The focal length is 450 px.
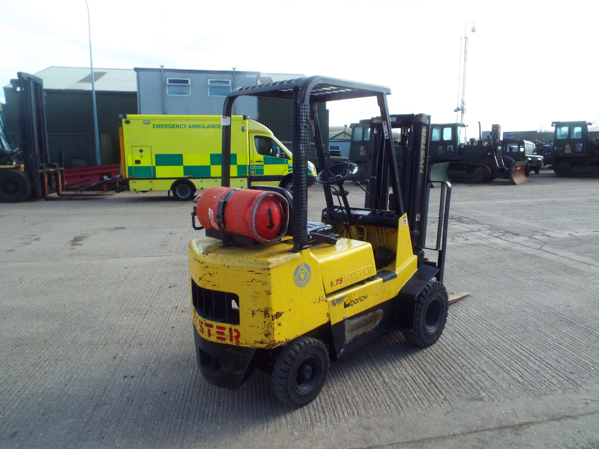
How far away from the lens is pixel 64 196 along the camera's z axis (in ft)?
50.1

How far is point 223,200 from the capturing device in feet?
9.58

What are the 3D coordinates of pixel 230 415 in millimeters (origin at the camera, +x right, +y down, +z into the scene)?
(-464, 1287, 3037)

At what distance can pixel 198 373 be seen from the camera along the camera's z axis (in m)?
3.61

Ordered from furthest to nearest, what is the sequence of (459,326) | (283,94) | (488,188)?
(488,188)
(459,326)
(283,94)

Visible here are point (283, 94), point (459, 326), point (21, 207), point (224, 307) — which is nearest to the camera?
point (224, 307)

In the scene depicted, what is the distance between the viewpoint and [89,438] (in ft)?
9.16

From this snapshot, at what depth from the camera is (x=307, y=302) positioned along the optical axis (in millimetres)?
2969

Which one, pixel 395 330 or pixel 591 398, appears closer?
pixel 591 398

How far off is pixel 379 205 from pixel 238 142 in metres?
10.1

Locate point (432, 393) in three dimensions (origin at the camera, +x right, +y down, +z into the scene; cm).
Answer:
(97, 123, 329)

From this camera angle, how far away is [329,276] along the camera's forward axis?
10.2 feet

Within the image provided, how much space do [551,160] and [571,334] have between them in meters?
22.3

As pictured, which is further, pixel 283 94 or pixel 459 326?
pixel 459 326

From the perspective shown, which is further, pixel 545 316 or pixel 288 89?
pixel 545 316

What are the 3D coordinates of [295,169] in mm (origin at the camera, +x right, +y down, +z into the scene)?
(-26, -341, 2803)

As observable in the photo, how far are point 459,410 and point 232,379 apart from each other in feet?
5.10

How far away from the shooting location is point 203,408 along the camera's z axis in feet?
10.3

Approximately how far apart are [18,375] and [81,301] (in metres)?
1.70

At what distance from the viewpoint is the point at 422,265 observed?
432cm

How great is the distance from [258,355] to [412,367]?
4.39 ft

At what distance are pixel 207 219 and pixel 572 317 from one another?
393 cm

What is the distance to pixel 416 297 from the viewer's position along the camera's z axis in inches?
147
